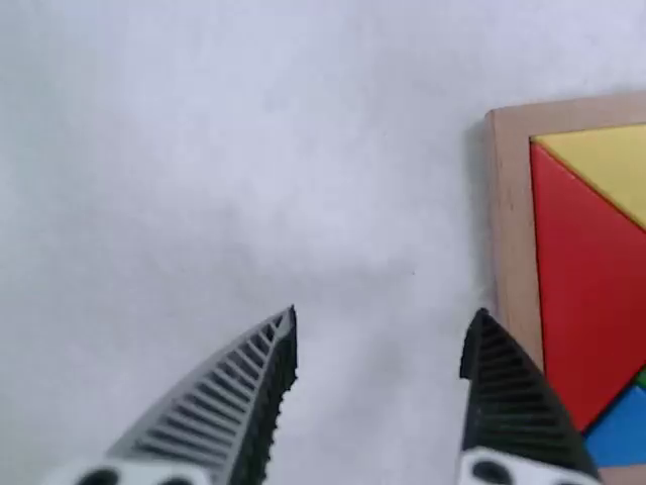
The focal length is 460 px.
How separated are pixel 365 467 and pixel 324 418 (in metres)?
0.021

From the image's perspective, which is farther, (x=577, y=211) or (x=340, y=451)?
(x=340, y=451)

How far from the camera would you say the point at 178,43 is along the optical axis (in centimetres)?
14.1

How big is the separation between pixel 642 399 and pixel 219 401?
0.117 metres

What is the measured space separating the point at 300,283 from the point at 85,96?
0.089 metres

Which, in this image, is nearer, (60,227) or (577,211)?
(577,211)

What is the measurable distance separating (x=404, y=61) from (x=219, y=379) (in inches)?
4.05

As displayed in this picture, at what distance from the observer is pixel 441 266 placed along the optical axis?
0.467 feet

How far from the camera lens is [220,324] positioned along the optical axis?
0.150 meters

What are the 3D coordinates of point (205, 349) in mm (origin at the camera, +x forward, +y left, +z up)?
(151, 35, -37)

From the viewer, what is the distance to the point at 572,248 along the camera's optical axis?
13.1cm

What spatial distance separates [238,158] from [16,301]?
0.090m

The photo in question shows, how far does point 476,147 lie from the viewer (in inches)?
5.44

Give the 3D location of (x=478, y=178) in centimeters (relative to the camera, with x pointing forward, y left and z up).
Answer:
(13.9, -5.0, 1.8)

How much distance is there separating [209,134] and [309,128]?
0.031 meters

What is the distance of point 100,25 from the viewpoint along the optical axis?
0.465ft

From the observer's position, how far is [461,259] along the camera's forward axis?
5.57 inches

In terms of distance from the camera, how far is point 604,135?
0.424 feet

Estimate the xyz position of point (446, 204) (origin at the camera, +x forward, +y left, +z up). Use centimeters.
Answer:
(14.0, -4.1, 1.0)

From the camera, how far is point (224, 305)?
149mm
